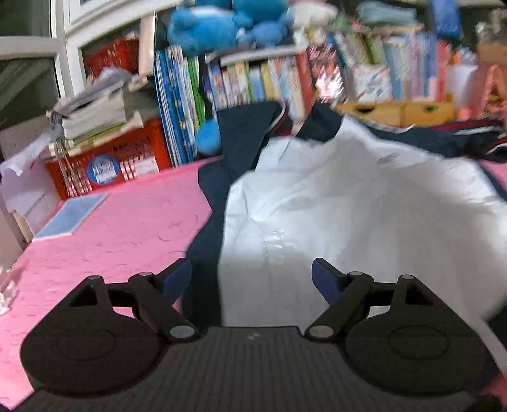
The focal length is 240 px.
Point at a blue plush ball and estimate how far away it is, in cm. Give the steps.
Pixel: (208, 140)
Edges: (208, 120), (208, 156)
Size in pixels = 156 - 120 = 36 px
Real size: about 7.9 cm
Depth = focal length * real size / size in pixels = 240 * 7.9 / 36 = 52.7 cm
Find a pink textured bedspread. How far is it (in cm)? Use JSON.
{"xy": [146, 222], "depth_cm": 34.3}
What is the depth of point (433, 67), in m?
0.479
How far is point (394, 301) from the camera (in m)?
0.068
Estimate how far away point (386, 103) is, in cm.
50.3
